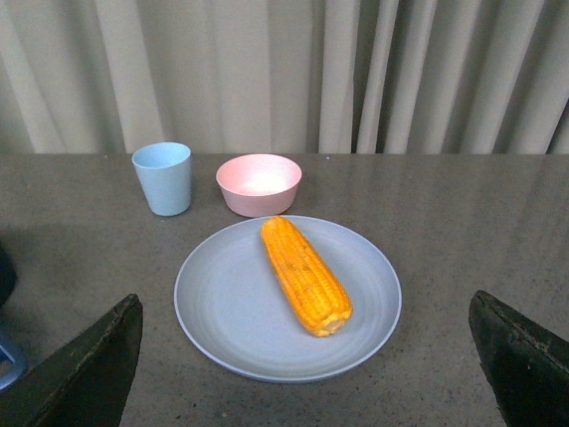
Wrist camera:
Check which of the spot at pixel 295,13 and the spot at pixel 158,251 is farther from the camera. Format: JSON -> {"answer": "spot at pixel 295,13"}
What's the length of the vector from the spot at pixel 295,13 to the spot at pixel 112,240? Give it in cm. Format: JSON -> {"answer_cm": 42.1}
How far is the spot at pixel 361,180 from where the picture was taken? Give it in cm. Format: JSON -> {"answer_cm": 64.2}
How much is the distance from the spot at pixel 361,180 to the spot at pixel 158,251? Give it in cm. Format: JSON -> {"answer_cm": 33.5}
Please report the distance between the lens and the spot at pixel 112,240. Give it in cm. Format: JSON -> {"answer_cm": 50.3}
